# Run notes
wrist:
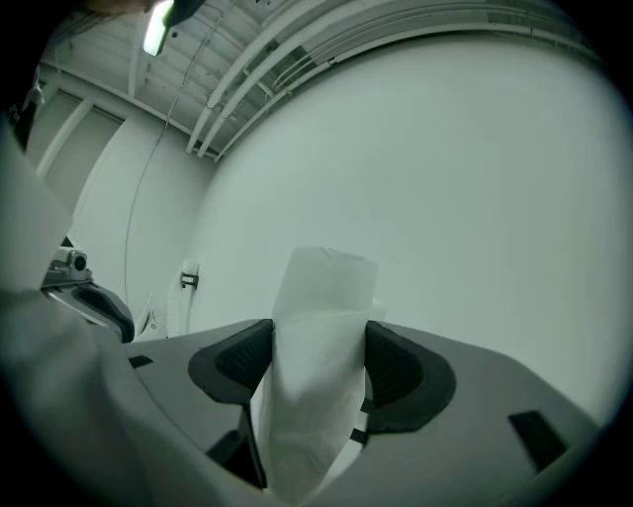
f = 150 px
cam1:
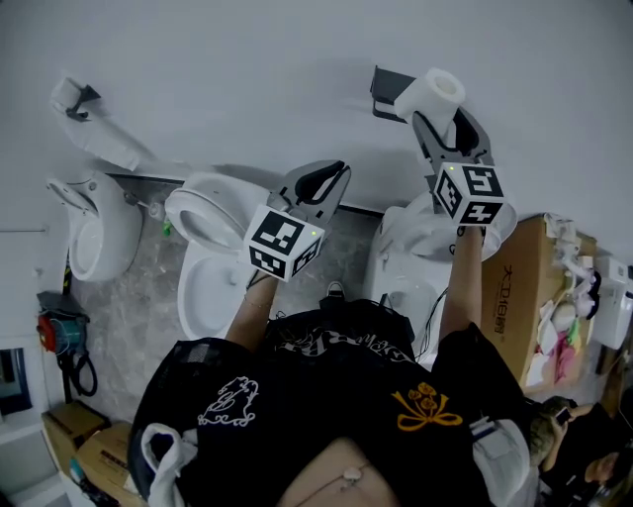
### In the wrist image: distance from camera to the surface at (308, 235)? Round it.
36 centimetres.

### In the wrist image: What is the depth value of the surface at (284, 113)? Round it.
83 centimetres.

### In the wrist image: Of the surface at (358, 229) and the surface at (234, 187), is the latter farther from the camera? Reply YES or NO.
YES.

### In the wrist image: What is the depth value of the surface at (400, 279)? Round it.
22 centimetres.

